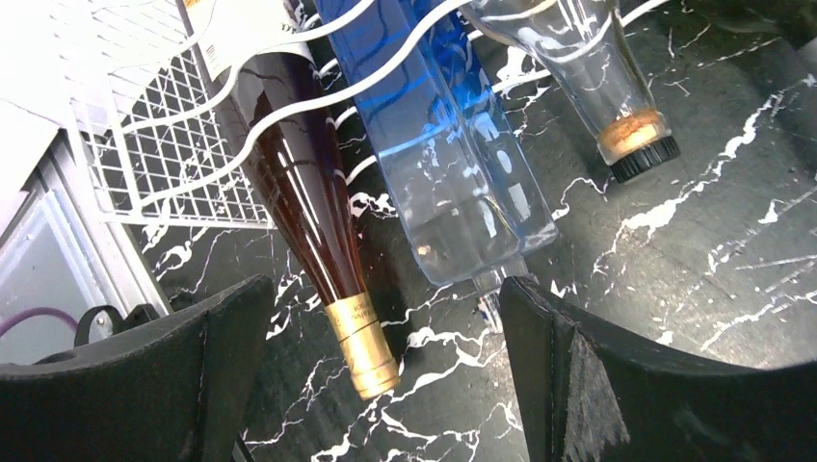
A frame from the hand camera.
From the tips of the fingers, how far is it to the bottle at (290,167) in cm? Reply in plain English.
The straight-line distance between the gripper tips and the bottle at (290,167) is 14.5 cm.
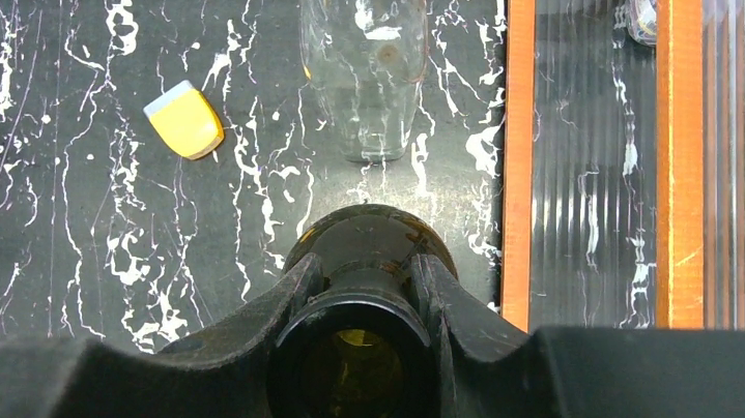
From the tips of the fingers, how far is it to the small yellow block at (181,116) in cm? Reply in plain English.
The straight-line distance between the gripper tips and the small yellow block at (181,116) is 27.1 cm.
